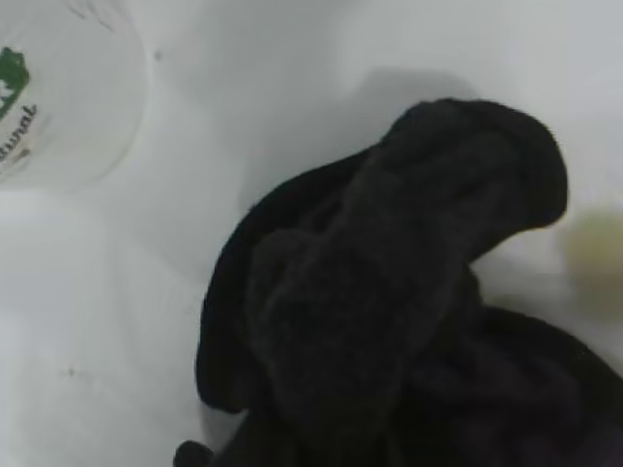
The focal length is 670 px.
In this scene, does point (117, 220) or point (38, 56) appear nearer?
point (38, 56)

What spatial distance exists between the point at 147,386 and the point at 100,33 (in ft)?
0.299

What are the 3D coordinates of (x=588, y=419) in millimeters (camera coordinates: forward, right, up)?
(140, 58, -39)

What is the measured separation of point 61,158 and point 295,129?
0.058 metres

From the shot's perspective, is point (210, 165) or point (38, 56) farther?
point (210, 165)

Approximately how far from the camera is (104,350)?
180mm

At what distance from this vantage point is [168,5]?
182mm

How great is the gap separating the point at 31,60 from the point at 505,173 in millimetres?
99

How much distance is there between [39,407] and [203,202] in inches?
2.87

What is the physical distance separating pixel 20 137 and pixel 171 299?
0.054 metres

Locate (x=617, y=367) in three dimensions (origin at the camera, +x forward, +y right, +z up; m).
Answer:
(0.141, 0.065, -0.028)

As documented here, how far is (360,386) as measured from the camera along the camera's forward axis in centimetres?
10.3

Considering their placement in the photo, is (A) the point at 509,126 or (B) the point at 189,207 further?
(B) the point at 189,207

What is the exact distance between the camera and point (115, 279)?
0.181 metres

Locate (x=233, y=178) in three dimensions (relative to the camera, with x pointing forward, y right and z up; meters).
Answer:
(0.173, -0.020, 0.014)

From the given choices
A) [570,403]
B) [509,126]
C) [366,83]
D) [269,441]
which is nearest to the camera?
[269,441]

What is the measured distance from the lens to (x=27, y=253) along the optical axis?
7.48 inches

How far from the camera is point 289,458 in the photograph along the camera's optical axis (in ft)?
0.276

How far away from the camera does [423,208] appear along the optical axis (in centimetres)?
11.2

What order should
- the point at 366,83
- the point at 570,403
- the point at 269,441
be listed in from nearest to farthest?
the point at 269,441, the point at 570,403, the point at 366,83

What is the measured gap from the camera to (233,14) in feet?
0.578

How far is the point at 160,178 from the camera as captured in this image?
179 millimetres

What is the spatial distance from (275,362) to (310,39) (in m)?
0.093
